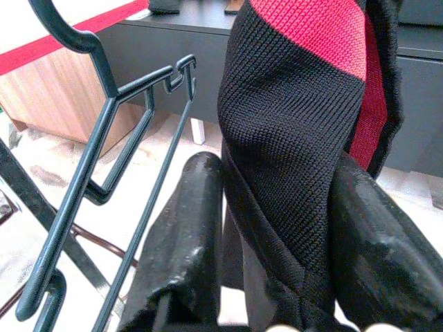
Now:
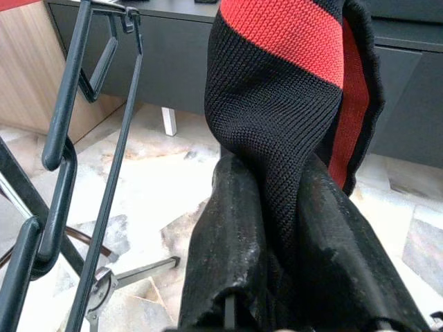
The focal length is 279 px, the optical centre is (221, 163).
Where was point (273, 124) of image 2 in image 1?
moved
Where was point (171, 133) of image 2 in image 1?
[199, 142]
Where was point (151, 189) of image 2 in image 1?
hidden
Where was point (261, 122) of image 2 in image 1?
moved
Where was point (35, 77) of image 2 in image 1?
[72, 90]
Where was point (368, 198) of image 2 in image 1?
hidden
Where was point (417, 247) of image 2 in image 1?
out of view
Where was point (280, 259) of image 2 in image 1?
on the gripper
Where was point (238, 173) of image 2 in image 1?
on the gripper
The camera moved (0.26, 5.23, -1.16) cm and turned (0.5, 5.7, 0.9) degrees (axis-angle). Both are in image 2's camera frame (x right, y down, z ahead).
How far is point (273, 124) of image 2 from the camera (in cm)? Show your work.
In image 1: it moved, so can't triangulate
Estimated depth ~ 7.2 cm
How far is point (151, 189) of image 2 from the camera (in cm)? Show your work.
In image 1: hidden, so can't triangulate
Estimated depth ~ 102.5 cm
